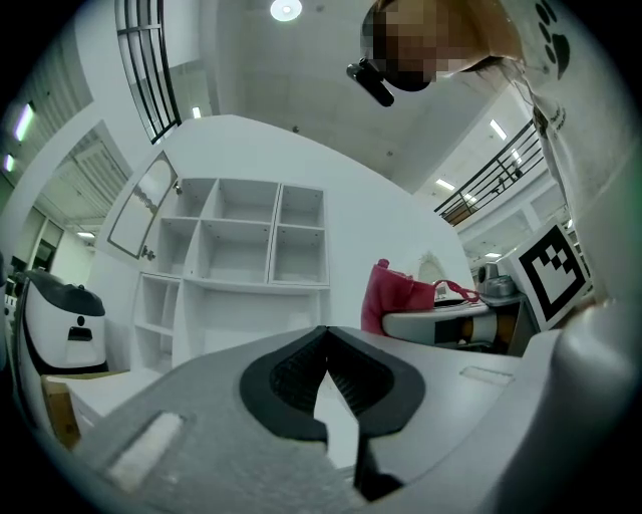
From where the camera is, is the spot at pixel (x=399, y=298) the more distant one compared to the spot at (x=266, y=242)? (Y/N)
N
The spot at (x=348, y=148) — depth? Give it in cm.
399.2
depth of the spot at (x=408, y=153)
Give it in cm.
401.5
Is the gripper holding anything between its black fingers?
No
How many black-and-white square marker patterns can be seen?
One
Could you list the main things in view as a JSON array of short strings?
["black gripper fingers", "white shelving unit", "pinkish-red object", "black-and-white square marker", "person with blurred face", "black railings", "ceiling lights", "white and black machine"]
